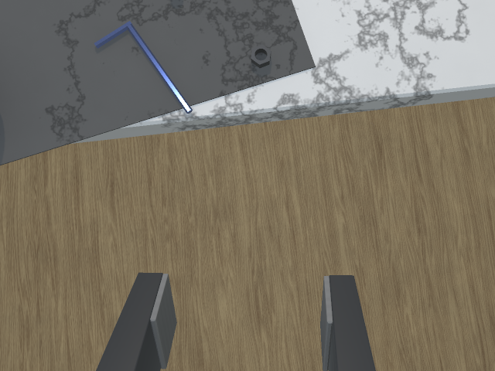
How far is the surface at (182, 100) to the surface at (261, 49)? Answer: 6.5 cm.
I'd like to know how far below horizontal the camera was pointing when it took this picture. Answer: 81°.
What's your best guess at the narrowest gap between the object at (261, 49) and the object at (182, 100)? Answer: 5.3 cm.
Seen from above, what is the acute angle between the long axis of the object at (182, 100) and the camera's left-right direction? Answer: 55°.
